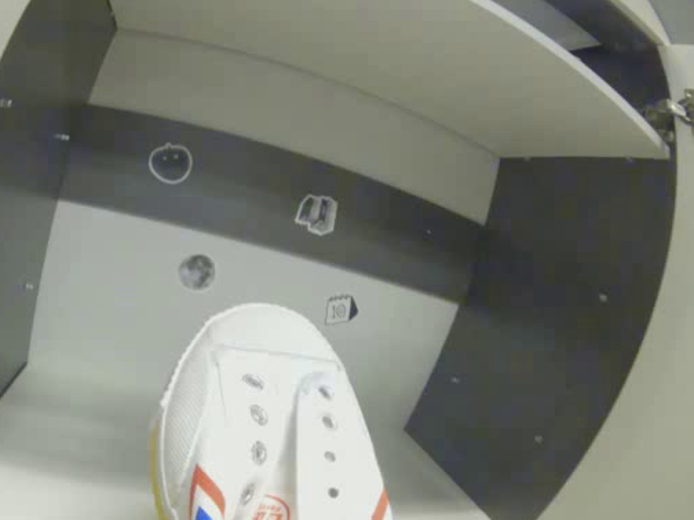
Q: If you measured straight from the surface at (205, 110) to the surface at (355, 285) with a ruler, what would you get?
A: about 18.9 cm
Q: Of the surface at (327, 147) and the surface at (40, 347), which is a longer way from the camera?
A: the surface at (327, 147)
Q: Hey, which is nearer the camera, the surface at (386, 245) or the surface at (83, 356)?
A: the surface at (83, 356)
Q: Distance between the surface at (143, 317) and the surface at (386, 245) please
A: about 20.0 cm
